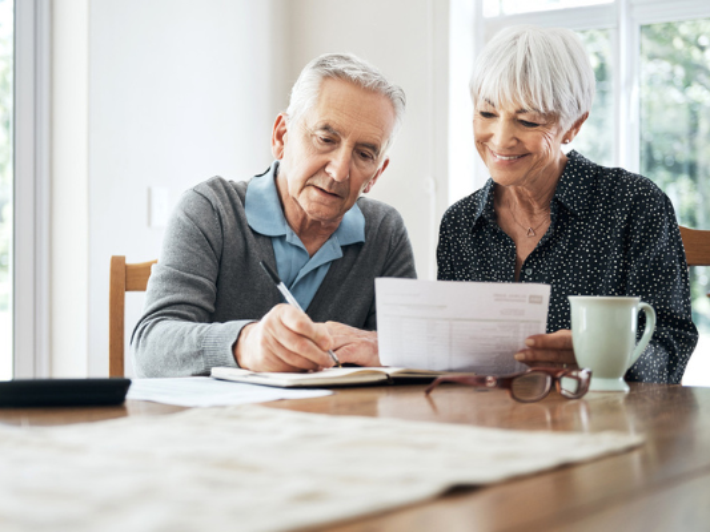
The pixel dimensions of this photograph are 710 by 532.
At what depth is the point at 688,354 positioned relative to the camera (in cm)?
135

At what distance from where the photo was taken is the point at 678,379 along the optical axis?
1.37m

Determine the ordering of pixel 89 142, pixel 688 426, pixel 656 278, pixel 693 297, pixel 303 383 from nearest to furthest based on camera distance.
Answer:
1. pixel 688 426
2. pixel 303 383
3. pixel 656 278
4. pixel 89 142
5. pixel 693 297

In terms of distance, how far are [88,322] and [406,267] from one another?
1225 millimetres

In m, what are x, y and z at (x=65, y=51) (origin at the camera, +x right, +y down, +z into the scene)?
(-0.87, -0.65, 2.54)

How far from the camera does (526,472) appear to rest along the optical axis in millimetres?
528

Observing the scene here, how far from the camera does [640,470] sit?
57 centimetres

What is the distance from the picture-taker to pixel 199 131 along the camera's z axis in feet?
9.62

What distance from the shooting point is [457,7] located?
3.27 meters

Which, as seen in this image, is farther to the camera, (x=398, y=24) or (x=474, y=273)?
(x=398, y=24)

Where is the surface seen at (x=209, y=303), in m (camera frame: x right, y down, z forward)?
(-0.24, 0.06, 1.41)

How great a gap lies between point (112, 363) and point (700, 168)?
2324 mm

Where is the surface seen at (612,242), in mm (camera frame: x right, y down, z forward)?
(444, -40, 1511)

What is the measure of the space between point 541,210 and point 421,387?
2.25 ft

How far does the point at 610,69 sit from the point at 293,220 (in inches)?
81.0

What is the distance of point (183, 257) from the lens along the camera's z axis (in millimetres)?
1411

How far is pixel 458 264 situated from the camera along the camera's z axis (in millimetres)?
1691

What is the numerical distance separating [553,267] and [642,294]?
17 centimetres

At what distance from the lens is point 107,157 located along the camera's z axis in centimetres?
255

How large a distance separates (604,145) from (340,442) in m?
2.85

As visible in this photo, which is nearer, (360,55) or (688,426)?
(688,426)

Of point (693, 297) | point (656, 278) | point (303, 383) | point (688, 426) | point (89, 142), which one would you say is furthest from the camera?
point (693, 297)

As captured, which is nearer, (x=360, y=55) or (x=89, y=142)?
(x=89, y=142)
